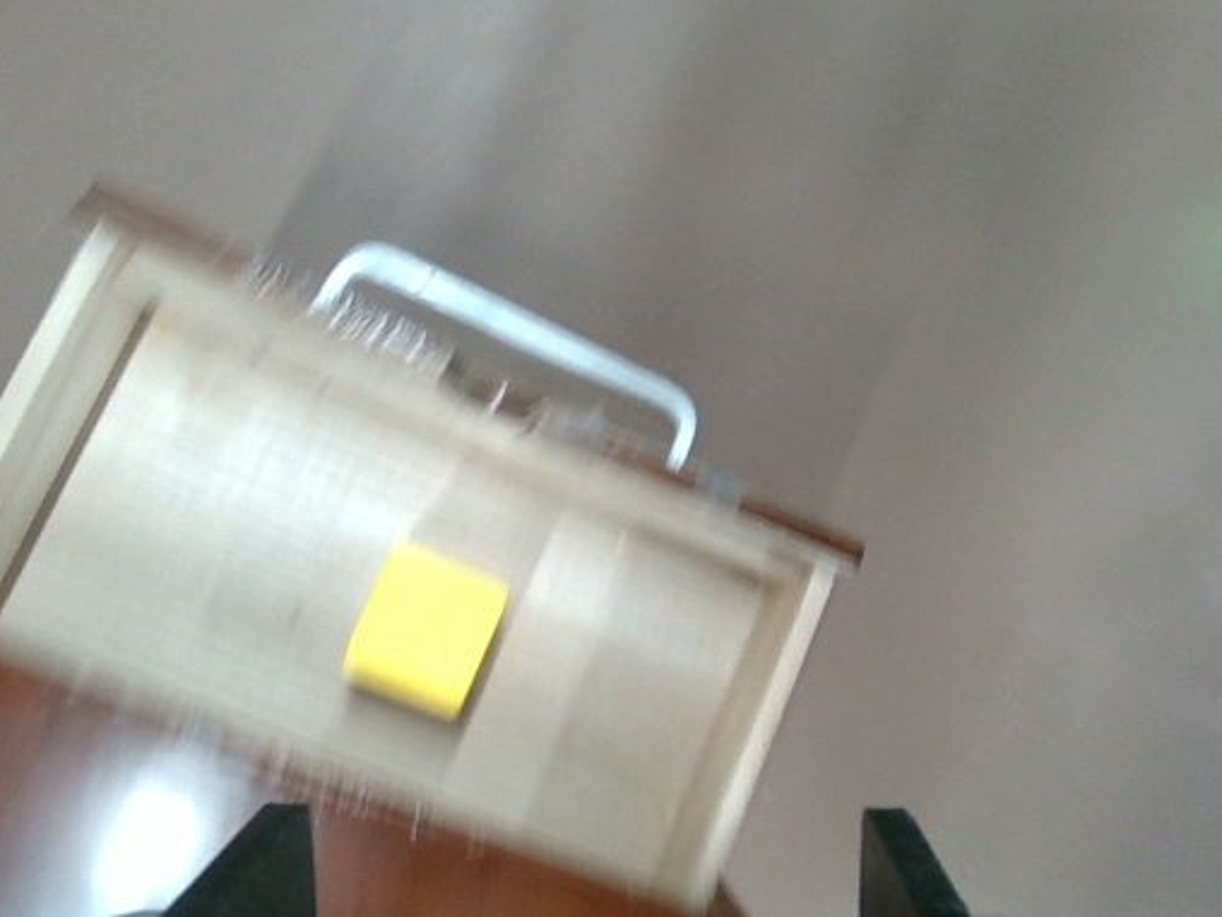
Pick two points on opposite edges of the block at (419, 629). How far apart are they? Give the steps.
Physical span ≈ 5.4 cm
Edges: (366, 606), (485, 659)
Span in the image = √((485 − 366)² + (659 − 606)²) = 130 px
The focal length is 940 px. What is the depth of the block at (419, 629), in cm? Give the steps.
Depth = focal length × physical span ÷ span in the image = 940 × 5.4 ÷ 130 = 39.0 cm
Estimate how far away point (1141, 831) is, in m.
0.613
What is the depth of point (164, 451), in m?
0.389
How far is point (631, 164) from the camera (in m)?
0.550
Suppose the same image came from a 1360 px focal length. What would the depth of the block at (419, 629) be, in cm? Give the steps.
Depth = focal length × physical span ÷ span in the image = 1360 × 5.4 ÷ 130 = 56.5 cm
